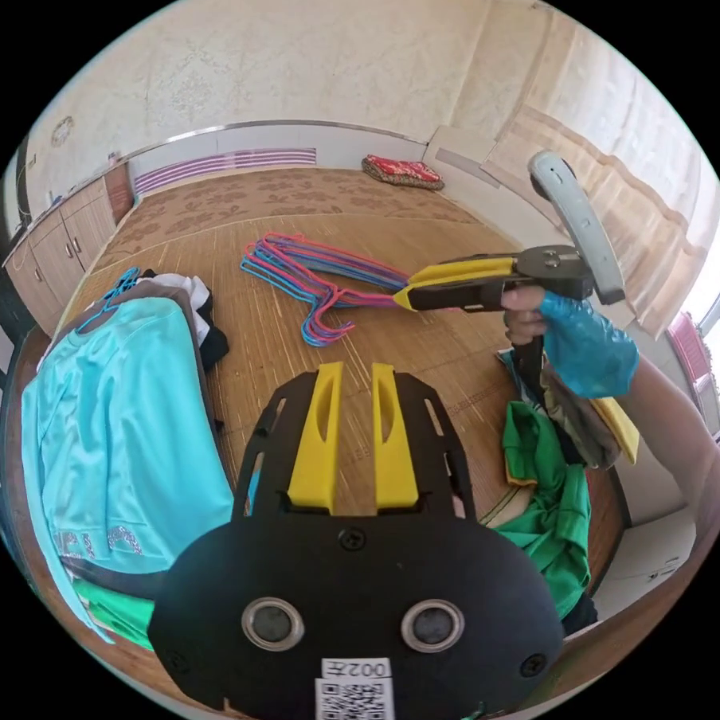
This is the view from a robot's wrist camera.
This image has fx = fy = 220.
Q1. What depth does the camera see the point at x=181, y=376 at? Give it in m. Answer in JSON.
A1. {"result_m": 0.290}

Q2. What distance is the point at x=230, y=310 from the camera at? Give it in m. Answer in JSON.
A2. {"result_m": 0.468}

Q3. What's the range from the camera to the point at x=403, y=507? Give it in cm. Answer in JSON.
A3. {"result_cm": 6.0}

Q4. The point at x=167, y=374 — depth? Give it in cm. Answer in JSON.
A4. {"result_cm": 27.6}

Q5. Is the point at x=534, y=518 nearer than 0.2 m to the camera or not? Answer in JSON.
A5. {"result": false}

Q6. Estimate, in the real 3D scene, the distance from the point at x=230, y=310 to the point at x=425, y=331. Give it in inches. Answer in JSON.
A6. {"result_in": 18.7}

